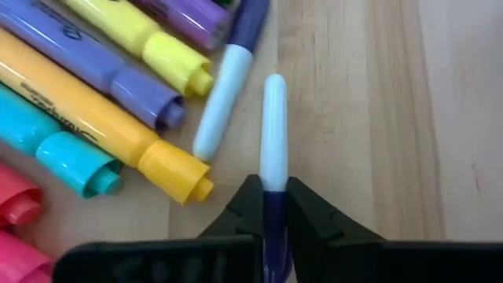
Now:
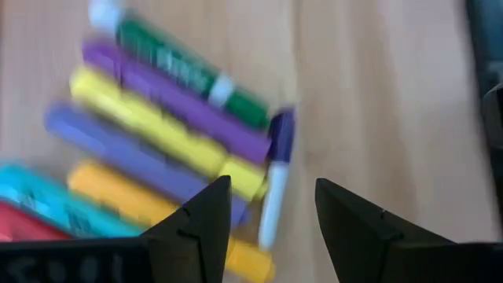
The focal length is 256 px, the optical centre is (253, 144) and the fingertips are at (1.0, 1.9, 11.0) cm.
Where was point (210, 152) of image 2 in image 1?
[135, 17]
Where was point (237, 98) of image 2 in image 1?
out of view
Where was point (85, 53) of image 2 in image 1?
out of view
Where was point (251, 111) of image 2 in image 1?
out of view
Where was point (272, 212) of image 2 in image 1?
[216, 115]
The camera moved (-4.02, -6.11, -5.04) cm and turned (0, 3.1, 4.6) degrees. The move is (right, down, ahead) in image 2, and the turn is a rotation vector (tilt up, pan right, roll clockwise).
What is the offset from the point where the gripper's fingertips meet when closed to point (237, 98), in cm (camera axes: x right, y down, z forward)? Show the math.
Match in image 1: out of view, so can't triangulate
Estimated depth ≈ 15.6 cm
Right of the camera = (x - centre x) * depth / focal length = (237 - 253) * 15.6 / 256 = -1.0 cm
Down from the camera = (y - centre y) * depth / focal length = (98 - 144) * 15.6 / 256 = -2.8 cm
Offset = (right, down, depth) - fingertips = (-1.0, -2.8, 15.6) - (1.0, 1.9, 11.0) = (-2.0, -4.7, 4.6) cm
Is that point where the fingertips would close? no
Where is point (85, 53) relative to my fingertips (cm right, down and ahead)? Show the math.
Match in image 1: out of view, so can't triangulate
Estimated depth ≈ 14.5 cm
Right of the camera ≈ -9.7 cm
Down from the camera ≈ -5.2 cm
Offset = (right, down, depth) - fingertips = (-9.7, -5.2, 14.5) - (1.0, 1.9, 11.0) = (-10.7, -7.1, 3.5) cm
Is that point where the fingertips would close? no
